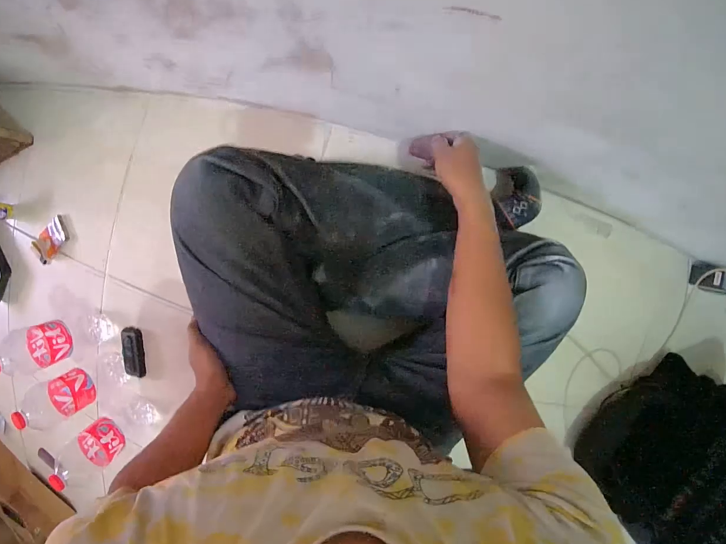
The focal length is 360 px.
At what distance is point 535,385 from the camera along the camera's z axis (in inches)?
25.35

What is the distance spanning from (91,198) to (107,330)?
11.62 inches

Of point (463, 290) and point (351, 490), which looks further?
point (463, 290)

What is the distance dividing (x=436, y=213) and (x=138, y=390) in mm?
715

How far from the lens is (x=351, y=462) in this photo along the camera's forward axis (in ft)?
0.890

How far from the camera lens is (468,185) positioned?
416 millimetres

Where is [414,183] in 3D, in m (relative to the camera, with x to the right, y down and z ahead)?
(0.079, -0.133, 0.526)

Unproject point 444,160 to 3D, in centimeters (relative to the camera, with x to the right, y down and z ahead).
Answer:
(10.3, -13.9, 43.1)

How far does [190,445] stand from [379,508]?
30.7cm

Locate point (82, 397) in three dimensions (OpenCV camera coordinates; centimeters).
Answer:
(-51.5, 24.6, 48.6)

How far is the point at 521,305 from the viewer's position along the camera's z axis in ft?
1.405

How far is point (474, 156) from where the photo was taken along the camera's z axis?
0.441 meters

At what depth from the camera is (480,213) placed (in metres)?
0.409

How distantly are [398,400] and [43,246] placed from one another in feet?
2.882

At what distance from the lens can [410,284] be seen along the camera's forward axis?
489mm

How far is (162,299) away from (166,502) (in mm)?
533

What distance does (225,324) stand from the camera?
42.6cm

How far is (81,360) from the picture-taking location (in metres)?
0.637

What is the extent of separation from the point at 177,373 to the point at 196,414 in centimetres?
28.6
